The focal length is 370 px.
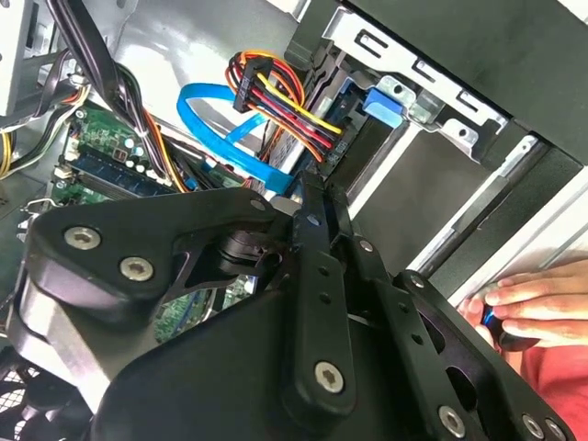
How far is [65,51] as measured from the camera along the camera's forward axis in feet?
0.680

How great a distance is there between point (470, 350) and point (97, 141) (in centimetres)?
31.3

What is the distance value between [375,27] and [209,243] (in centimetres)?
9.5

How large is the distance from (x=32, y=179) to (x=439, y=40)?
0.355 meters

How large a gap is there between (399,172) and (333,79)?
12.8 cm

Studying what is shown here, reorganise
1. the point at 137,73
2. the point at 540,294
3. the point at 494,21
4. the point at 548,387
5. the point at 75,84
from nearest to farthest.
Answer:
1. the point at 494,21
2. the point at 75,84
3. the point at 137,73
4. the point at 540,294
5. the point at 548,387

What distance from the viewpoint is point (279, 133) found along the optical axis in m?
0.241

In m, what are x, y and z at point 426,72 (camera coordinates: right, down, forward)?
(0.051, -0.055, 0.136)

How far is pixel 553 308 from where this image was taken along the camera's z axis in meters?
0.346

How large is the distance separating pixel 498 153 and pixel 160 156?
0.675 ft

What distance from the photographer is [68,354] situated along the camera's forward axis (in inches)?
2.68

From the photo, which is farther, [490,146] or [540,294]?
[540,294]

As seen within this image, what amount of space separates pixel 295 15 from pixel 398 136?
0.069m

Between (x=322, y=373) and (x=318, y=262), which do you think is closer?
(x=322, y=373)

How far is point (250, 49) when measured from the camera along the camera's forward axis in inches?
11.40

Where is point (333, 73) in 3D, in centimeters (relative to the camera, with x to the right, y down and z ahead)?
(2.1, -7.5, 18.9)

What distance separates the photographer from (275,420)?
59 mm

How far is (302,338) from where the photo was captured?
68mm

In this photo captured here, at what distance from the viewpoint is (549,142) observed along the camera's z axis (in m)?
0.146

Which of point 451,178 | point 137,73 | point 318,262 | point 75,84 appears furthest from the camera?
point 137,73

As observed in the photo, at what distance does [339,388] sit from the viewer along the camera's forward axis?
63 mm

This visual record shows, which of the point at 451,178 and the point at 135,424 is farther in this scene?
the point at 451,178

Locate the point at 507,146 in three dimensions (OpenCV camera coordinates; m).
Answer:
(0.090, -0.030, 0.151)
